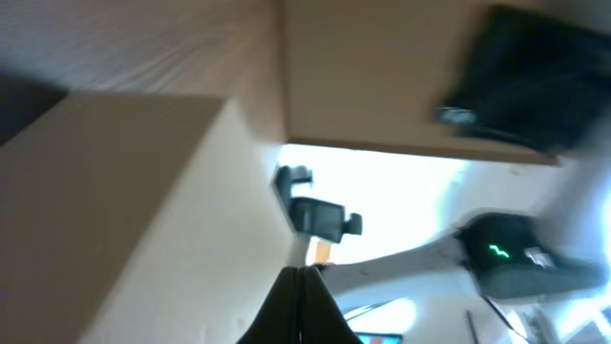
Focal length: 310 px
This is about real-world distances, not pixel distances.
The distance of point (139, 146) from point (475, 225) is about 38.2 cm.
From the look of it, point (587, 197) is 30.0 cm from the camera.
The distance between the camera and point (95, 124) comes out to 15.9 cm.
From the lens, point (139, 146) is about 14.4 cm away.
Seen from the camera, point (107, 290) lies at a depth of 9.6 cm.
Of point (234, 280) and point (475, 225), the more distant from the viewpoint is point (475, 225).
Looking through the camera, point (546, 76) is about 16.6 cm away.
